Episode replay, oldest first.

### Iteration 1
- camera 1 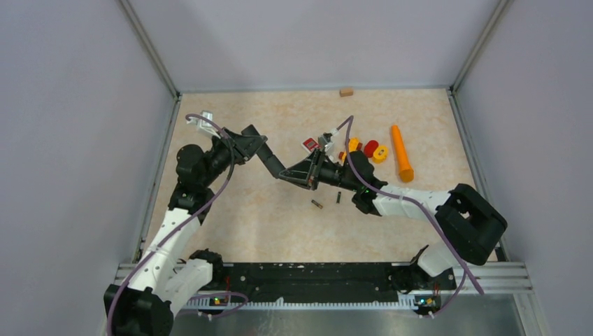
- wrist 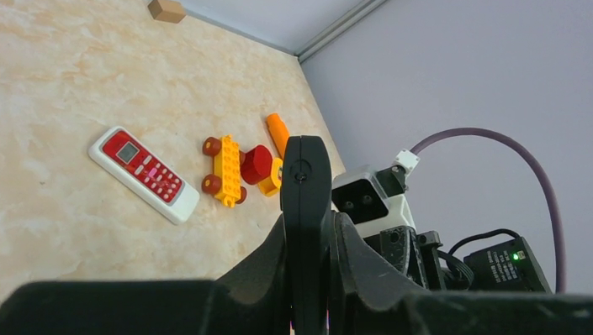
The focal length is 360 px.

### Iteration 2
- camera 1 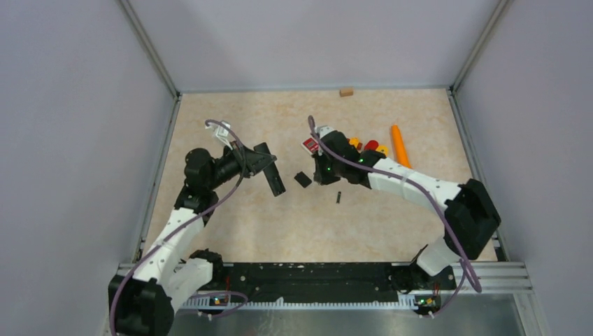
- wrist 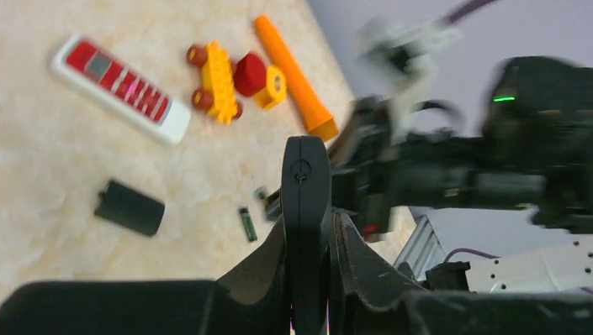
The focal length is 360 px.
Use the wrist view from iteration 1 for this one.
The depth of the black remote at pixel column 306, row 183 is 0.102 m.
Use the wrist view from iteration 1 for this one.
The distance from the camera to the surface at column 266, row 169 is 0.588 m.
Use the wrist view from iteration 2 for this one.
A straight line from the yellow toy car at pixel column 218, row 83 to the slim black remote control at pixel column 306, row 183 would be 0.387 m long.
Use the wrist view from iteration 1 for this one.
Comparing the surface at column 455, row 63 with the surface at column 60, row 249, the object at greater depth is the surface at column 455, row 63.
